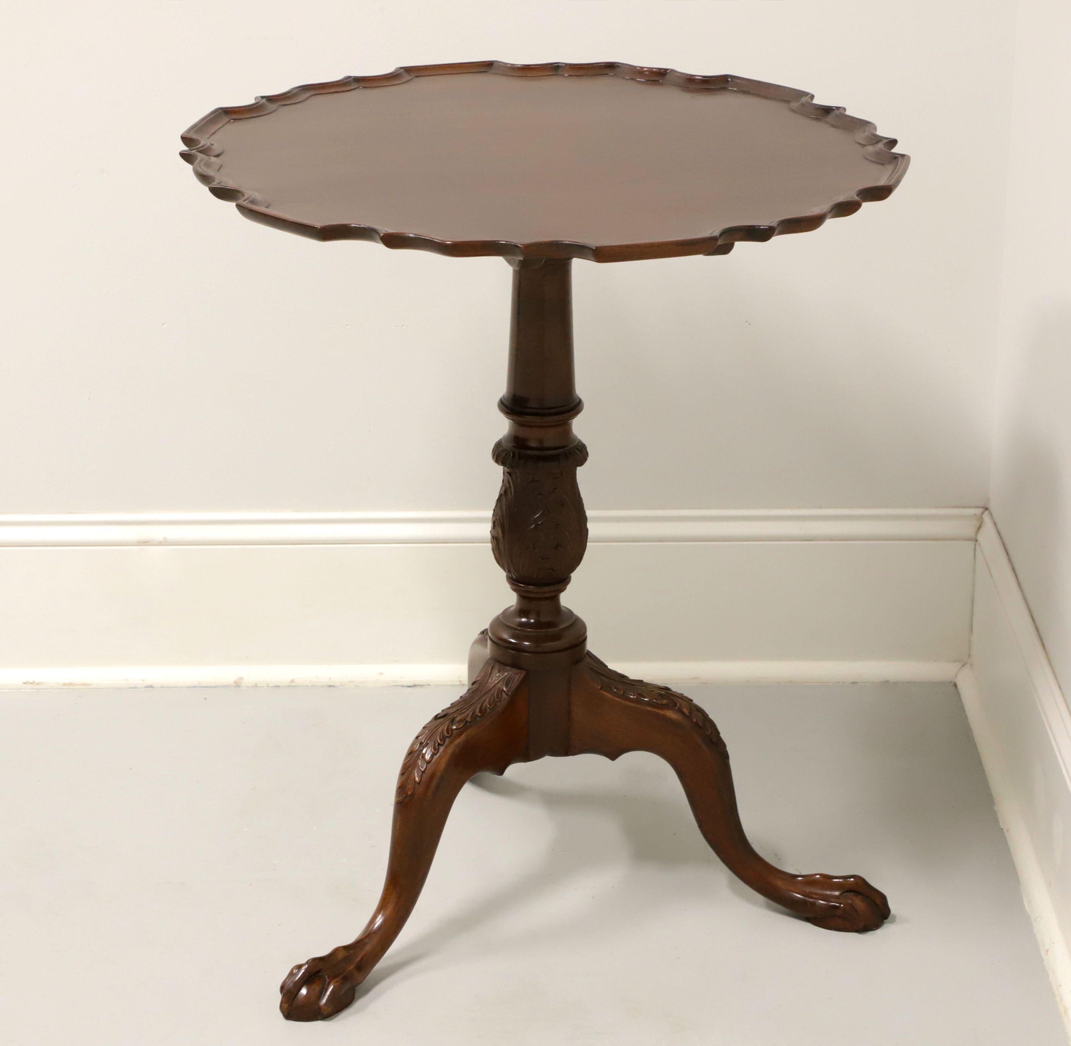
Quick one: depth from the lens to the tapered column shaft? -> 175 cm
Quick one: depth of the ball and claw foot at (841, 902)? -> 182 cm
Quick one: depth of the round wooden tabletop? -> 160 cm
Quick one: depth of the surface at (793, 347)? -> 215 cm
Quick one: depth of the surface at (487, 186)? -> 153 cm
